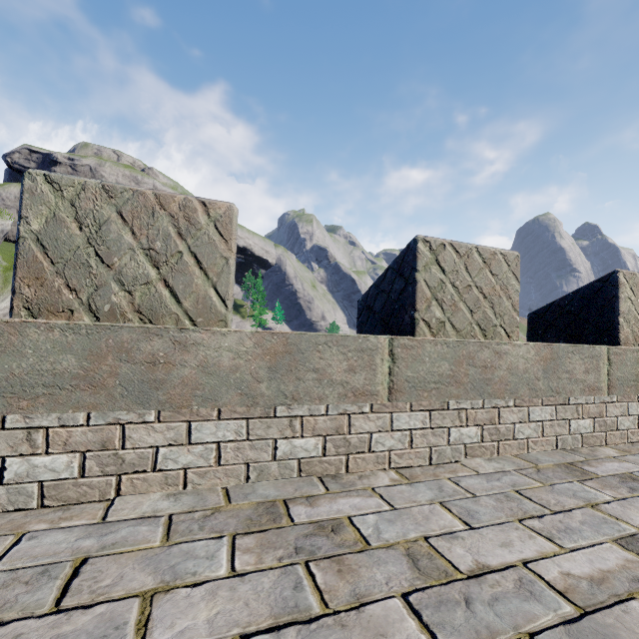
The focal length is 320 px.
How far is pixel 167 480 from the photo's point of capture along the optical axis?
6.62 feet

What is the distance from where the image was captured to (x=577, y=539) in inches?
67.4

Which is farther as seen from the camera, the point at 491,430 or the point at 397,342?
the point at 491,430

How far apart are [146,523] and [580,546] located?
226cm

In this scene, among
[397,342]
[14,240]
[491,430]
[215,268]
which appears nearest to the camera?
[215,268]

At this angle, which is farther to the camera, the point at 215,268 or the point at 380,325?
the point at 380,325

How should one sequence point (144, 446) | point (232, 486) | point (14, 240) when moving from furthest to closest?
point (14, 240), point (232, 486), point (144, 446)

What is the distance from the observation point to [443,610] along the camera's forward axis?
1217 mm

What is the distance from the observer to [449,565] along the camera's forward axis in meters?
1.51

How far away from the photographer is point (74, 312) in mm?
2113

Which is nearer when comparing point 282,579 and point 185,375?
point 282,579

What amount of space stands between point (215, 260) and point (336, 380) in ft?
4.25

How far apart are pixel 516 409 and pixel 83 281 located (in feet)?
12.2

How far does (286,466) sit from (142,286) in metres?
1.63

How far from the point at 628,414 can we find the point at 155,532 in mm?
4667

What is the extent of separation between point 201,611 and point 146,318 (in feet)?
5.63

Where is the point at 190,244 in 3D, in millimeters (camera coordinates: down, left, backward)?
(-557, 956, -2361)

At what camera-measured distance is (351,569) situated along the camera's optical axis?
1434 mm

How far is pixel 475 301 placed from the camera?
10.6 feet

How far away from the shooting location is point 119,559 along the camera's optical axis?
142 cm

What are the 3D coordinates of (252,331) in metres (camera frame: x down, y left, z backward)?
(0.09, 0.47, -2.22)

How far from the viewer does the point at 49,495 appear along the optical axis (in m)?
1.82

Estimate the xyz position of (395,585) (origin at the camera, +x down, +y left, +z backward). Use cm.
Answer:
(113, -32, -136)
